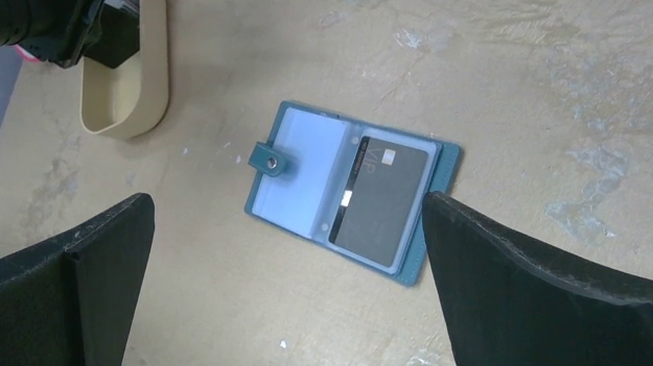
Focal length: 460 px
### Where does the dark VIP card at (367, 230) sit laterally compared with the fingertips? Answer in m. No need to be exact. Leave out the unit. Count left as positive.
-0.06

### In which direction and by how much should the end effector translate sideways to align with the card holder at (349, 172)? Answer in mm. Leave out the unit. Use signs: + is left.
-46

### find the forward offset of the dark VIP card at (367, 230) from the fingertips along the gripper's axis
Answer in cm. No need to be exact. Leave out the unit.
8

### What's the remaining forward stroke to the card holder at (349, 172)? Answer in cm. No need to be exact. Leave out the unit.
12

